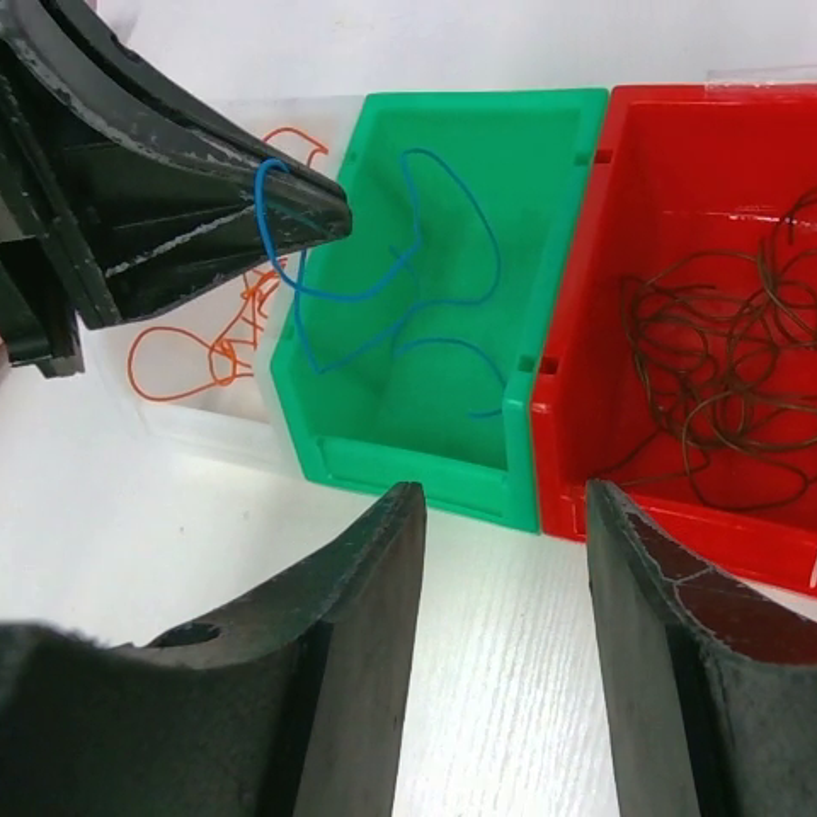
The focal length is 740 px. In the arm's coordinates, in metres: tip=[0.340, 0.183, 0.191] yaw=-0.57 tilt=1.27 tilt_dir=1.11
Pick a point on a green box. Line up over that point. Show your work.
Green box: pixel (504, 140)
Going straight down, the gripper lands at: (654, 595)
Error right in the image ≈ -0.042 m
Error up in the image ≈ 0.197 m
Image right, in the arm's axes = (cos(yaw), sin(yaw)) = (cos(-0.57), sin(-0.57)) = (0.842, -0.540)
Image up, in the arm's axes = (-sin(yaw), cos(yaw)) = (0.540, 0.842)
Move = error right · image right + error up · image up = -0.042 · (0.842, -0.540) + 0.197 · (0.540, 0.842) = (0.071, 0.189) m
Target = tip + move = (0.340, 0.183) + (0.071, 0.189) = (0.411, 0.372) m
Distance to move = √(0.071² + 0.189²) = 0.202 m
Lined up to begin with (within 0.02 m)? 0.202 ≥ 0.02, so no
